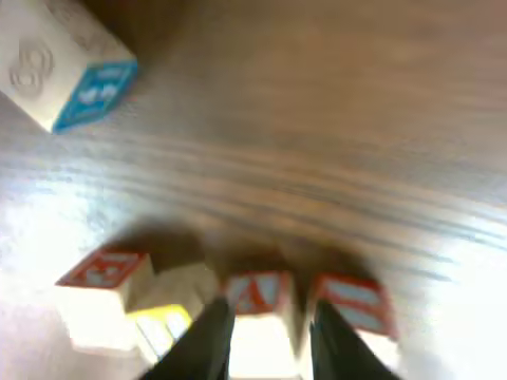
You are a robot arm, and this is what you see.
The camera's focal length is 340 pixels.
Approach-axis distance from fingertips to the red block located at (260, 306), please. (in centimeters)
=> 2.5 cm
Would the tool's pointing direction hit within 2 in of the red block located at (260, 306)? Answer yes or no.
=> Yes
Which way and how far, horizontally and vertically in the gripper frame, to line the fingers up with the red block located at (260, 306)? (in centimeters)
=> 0.3 cm to the left, then 2.1 cm down
